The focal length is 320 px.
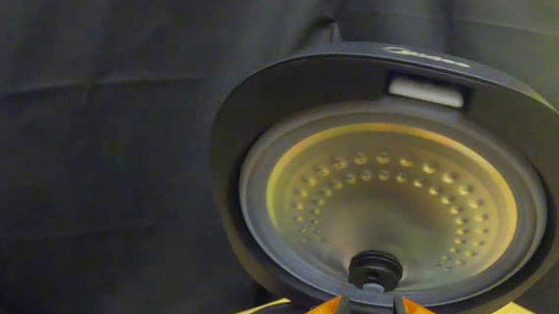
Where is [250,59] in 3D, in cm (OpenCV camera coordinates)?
(-9.5, -30.7, 85.9)

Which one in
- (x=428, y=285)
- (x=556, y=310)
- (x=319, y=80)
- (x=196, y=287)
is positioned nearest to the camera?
(x=319, y=80)

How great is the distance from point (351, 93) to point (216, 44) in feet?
2.703

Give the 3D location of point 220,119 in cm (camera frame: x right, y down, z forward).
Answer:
(-3.1, -2.1, 15.9)

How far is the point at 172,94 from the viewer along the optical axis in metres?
0.825

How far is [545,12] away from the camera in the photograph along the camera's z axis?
1.176 ft

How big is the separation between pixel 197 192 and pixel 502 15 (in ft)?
3.055

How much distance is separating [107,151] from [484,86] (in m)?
0.866

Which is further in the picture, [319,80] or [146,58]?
[146,58]

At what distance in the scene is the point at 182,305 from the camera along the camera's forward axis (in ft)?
3.240

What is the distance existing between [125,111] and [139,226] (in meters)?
0.369

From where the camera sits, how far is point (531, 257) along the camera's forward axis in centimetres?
13.0

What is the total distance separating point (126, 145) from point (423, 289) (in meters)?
0.813

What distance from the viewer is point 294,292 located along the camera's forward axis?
0.211 m

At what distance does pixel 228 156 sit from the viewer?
171 mm

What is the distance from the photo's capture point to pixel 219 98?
0.901m

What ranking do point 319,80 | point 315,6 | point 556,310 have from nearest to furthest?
point 319,80
point 556,310
point 315,6

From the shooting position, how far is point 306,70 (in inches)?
4.95

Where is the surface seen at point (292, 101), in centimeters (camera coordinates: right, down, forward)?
(0.5, -2.8, 13.8)

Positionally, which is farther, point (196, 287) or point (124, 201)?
point (196, 287)

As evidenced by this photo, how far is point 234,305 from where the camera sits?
3.525 ft

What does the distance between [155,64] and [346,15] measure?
0.507m

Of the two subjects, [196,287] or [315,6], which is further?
[196,287]
